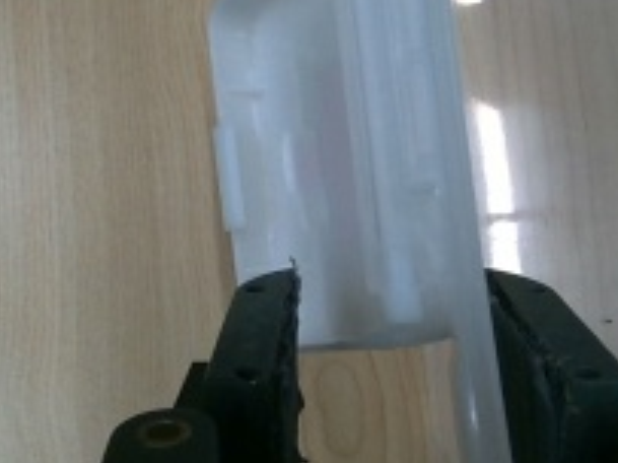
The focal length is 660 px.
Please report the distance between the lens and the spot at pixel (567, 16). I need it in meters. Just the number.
0.179

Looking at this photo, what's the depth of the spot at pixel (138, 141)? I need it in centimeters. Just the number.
18.3

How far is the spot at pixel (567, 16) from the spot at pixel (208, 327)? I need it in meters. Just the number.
0.127

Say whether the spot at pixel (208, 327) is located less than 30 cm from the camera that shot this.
Yes.

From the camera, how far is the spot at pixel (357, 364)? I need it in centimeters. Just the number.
17.1

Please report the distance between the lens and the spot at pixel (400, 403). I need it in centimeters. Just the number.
16.9

